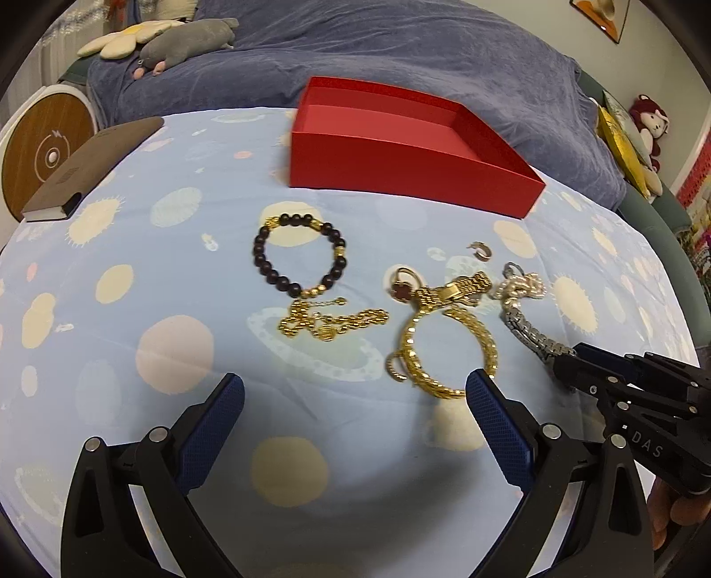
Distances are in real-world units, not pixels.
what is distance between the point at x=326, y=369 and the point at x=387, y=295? 5.9cm
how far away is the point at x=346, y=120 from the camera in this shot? 30.6cm
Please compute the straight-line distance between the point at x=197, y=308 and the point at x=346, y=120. 30.3cm
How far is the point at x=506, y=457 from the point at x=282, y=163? 26.3cm
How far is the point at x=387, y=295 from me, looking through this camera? 16.3cm
